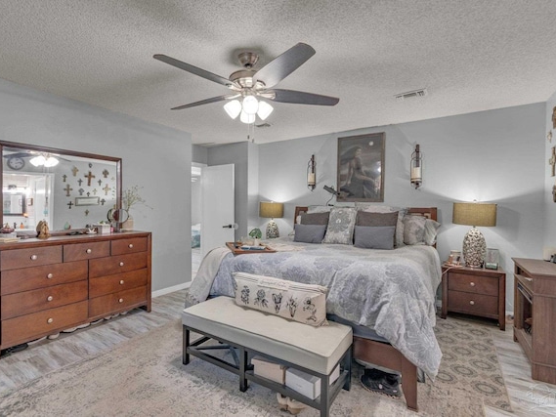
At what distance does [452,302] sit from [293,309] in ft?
7.62

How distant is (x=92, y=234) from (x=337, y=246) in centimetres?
281

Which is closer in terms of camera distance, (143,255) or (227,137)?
(143,255)

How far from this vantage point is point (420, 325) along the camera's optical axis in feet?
6.31

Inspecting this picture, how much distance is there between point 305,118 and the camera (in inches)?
154

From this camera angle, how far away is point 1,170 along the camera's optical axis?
105 inches

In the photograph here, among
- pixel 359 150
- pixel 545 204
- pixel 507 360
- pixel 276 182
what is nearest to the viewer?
pixel 507 360

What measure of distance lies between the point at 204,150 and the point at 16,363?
4220mm

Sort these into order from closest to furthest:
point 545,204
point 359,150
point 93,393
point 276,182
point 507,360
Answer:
point 93,393
point 507,360
point 545,204
point 359,150
point 276,182

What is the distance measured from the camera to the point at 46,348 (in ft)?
8.44

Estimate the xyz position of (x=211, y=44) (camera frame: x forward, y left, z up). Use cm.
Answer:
(211, 50, 122)

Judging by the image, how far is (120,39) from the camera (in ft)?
6.68

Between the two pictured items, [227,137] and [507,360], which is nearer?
[507,360]

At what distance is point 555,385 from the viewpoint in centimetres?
217

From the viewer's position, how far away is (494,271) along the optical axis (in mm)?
3245

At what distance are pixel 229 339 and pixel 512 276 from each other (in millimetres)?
3498

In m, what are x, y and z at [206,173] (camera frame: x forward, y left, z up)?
(5.49, 1.39, 0.68)

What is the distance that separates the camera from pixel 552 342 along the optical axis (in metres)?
2.18

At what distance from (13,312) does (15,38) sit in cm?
218

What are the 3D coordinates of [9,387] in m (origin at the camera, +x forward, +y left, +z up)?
(2.01, 1.95, -1.30)

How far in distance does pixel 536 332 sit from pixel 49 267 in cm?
412

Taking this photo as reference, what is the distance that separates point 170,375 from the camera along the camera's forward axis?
2192mm

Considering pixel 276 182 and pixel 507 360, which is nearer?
pixel 507 360
